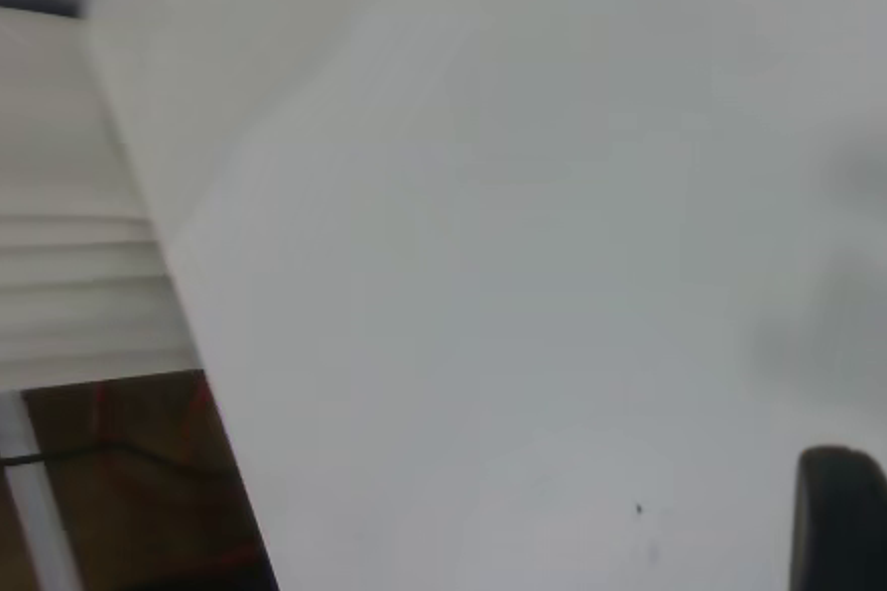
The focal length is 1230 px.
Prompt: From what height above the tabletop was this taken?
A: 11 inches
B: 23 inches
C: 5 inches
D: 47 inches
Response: B

